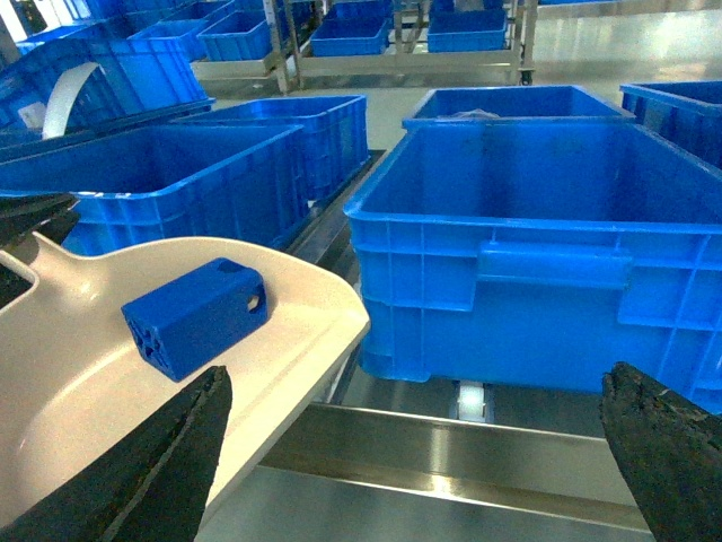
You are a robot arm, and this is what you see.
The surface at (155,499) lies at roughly 2.8 in from the camera.
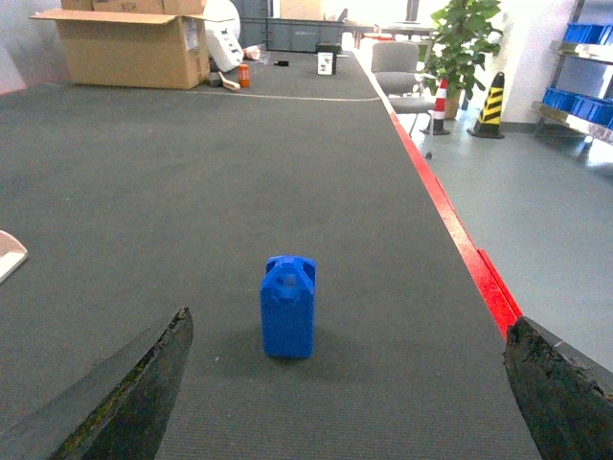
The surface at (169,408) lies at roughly 3.3 in from the camera.
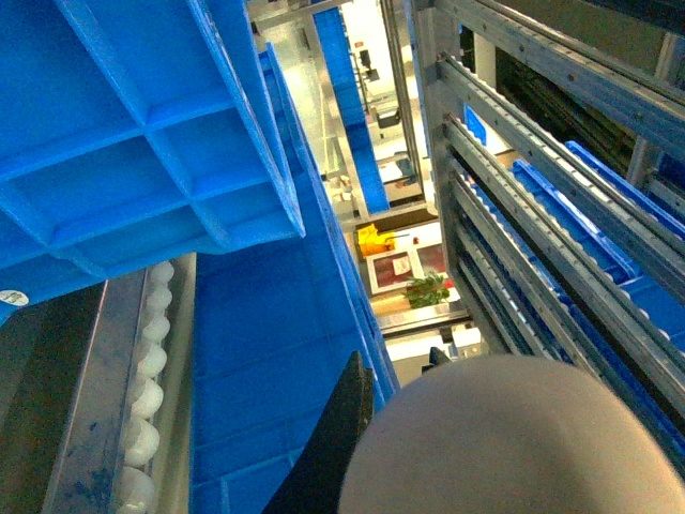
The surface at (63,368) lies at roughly 8.8 in from the camera.
